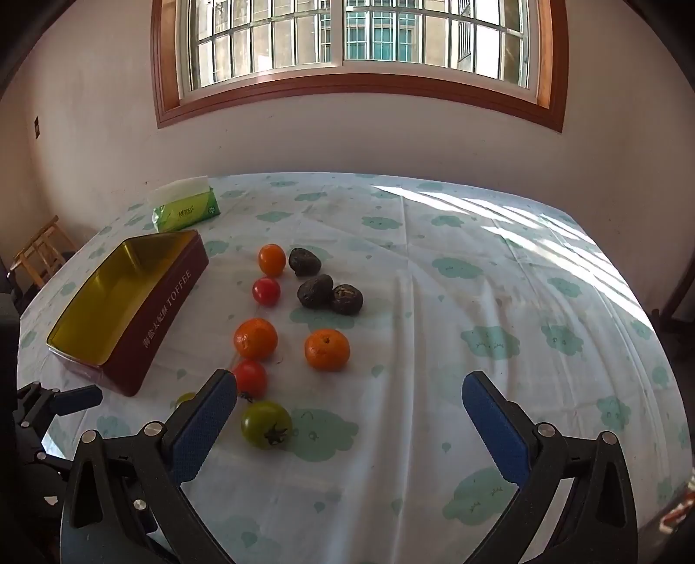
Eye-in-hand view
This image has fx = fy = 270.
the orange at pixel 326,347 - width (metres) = 0.037
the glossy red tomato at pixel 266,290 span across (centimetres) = 2.9
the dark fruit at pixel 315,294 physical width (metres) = 0.036
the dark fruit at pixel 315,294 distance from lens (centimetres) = 25.7
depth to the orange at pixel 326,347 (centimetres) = 20.6
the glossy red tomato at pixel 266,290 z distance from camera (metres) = 0.261
